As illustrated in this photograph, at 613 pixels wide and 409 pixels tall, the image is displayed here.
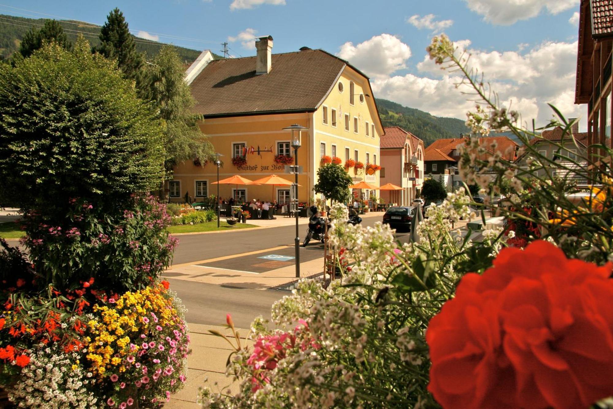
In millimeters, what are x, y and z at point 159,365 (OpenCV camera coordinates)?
(-1309, 1433, 4129)

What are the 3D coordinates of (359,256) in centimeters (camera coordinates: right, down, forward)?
(16, 16, 141)

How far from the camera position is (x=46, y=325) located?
3752mm

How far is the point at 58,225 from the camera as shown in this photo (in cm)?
432

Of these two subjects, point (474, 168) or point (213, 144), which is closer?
point (474, 168)

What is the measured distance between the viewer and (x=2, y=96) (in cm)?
423

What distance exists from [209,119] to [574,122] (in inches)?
1593

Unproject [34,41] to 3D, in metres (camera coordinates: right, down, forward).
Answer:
(-14.54, -8.67, 24.80)

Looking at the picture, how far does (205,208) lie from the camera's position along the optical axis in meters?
35.4

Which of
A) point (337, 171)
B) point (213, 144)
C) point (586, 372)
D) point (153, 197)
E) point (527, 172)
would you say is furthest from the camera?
point (213, 144)

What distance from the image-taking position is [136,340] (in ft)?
13.5

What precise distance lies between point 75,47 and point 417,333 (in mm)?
5085

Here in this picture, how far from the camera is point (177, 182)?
4150 centimetres

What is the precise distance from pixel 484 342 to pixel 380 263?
77cm

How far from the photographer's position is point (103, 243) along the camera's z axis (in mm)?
4316

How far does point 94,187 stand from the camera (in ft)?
14.2

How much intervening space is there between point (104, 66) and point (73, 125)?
113 cm

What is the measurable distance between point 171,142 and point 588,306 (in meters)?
36.6

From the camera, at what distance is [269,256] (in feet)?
55.7

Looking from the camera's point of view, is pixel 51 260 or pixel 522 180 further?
pixel 51 260

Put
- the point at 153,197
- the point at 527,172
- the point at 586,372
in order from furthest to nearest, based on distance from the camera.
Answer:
the point at 153,197 → the point at 527,172 → the point at 586,372

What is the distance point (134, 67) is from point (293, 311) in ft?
113

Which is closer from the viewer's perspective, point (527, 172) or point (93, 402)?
point (527, 172)
